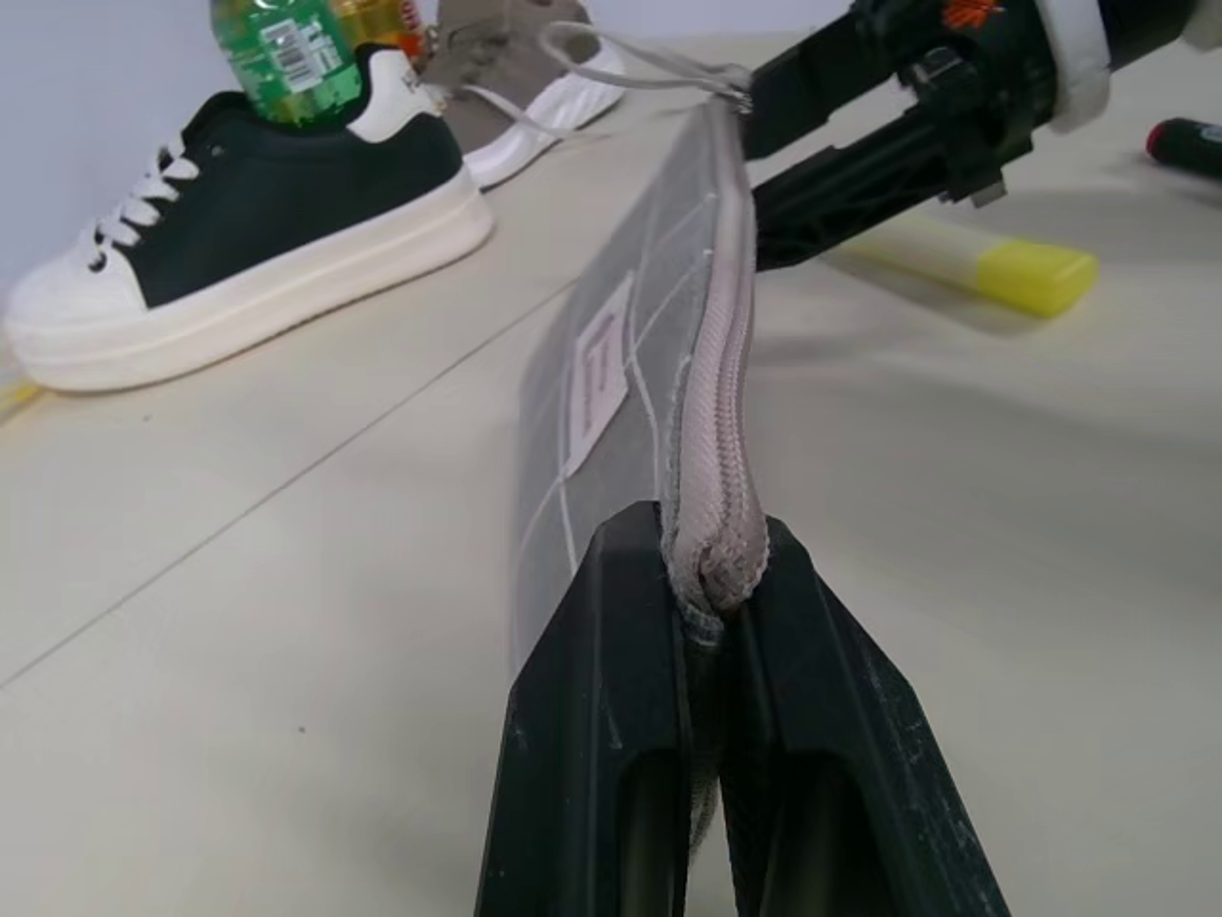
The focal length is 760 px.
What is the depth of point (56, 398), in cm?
40.3
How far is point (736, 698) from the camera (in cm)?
6.8
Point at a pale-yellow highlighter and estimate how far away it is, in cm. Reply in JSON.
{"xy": [967, 264], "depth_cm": 28.5}
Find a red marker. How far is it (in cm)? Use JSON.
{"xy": [1182, 146], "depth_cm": 32.2}
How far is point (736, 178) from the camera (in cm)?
15.3
